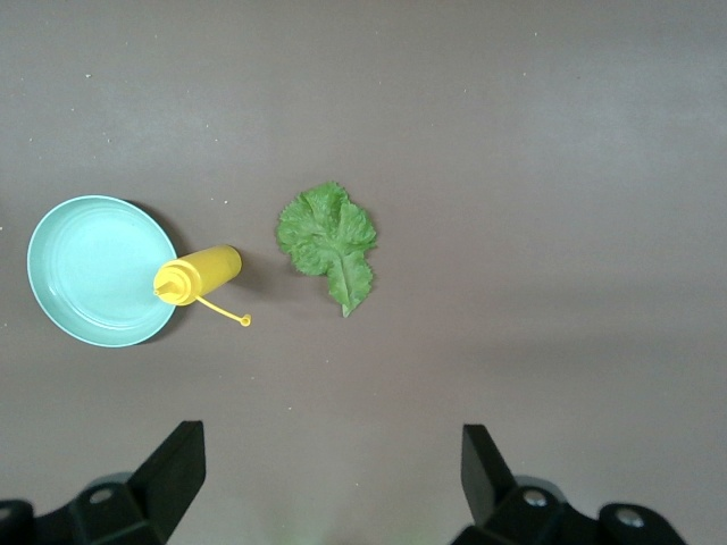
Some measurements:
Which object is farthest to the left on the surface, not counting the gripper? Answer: It is a round turquoise plate.
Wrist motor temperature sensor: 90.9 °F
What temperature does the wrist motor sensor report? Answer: The wrist motor sensor reports 90.9 °F.
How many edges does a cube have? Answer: A cube has 12 edges.
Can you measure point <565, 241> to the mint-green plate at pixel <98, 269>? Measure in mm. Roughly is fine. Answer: 611 mm
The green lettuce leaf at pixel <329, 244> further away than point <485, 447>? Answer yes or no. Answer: yes
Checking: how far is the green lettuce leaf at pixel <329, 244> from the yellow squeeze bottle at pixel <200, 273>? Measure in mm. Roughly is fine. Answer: 168 mm
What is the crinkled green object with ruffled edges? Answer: A lettuce leaf
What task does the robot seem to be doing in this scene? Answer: It seems to be picking up or arranging toy-like food and tableware items on a flat surface.
